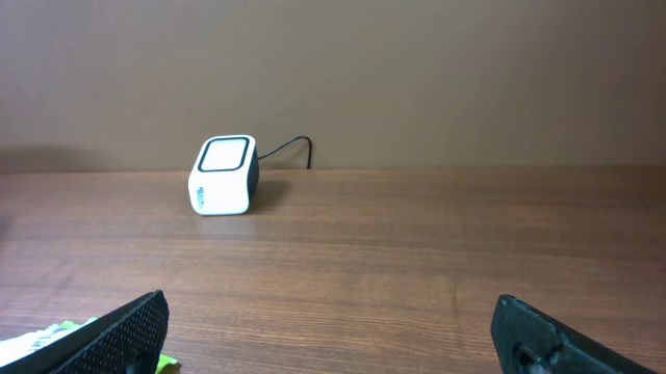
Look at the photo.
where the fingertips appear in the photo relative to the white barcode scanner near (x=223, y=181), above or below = below
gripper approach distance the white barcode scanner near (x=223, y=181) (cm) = 37
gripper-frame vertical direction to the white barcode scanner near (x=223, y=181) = down
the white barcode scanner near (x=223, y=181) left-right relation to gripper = left
